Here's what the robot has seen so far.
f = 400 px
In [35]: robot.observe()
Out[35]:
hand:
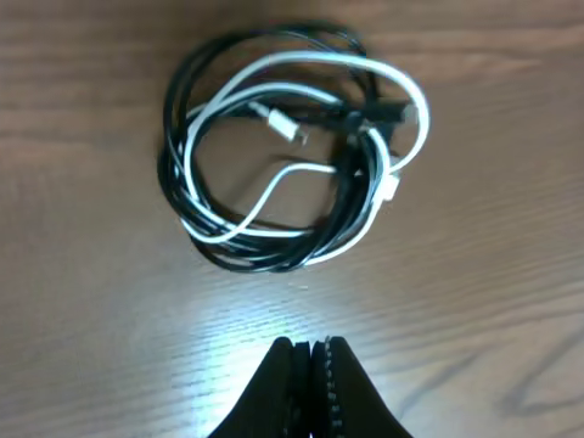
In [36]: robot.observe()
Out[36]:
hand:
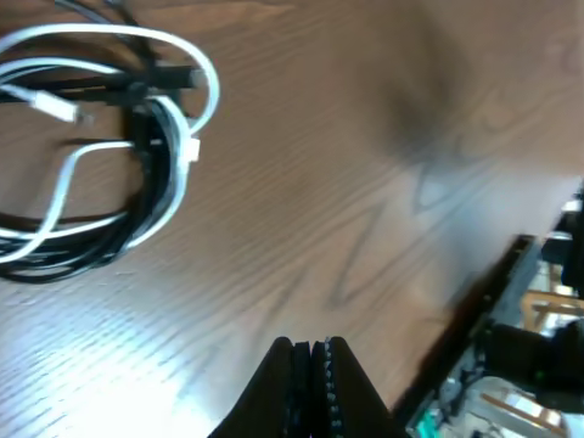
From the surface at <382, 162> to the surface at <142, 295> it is 237 millimetres.
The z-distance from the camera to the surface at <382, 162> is 366 millimetres.
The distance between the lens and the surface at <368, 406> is 61 millimetres.
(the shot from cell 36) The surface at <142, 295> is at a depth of 239 millimetres.
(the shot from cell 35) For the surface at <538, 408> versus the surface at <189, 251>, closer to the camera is the surface at <189, 251>.
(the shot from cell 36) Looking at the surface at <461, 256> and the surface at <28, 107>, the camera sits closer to the surface at <28, 107>.
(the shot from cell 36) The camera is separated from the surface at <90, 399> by 224 millimetres.
